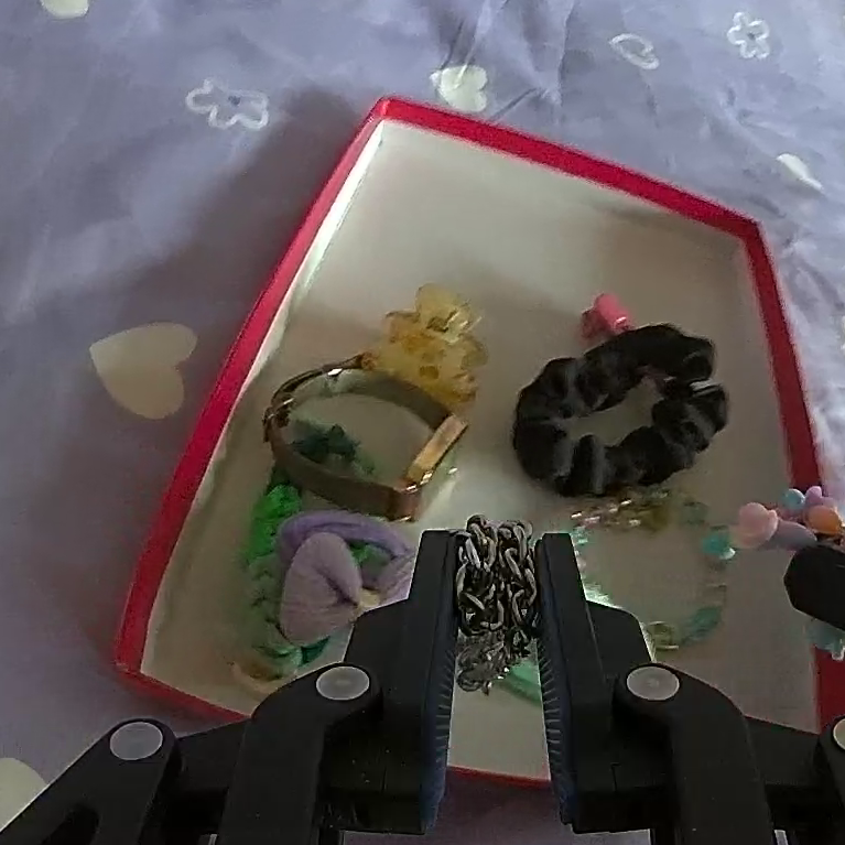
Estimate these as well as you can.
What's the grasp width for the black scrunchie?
~5.5 centimeters
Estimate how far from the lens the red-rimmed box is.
~32.0 centimeters
